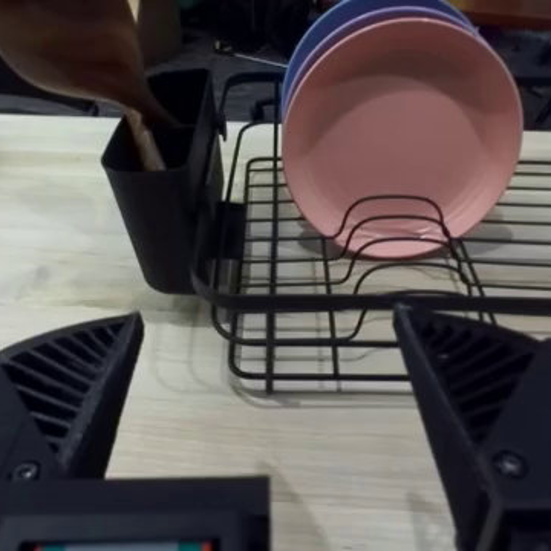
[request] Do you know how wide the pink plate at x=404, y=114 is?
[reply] 17.4 cm.
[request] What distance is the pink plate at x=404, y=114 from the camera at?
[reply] 41.8 cm.
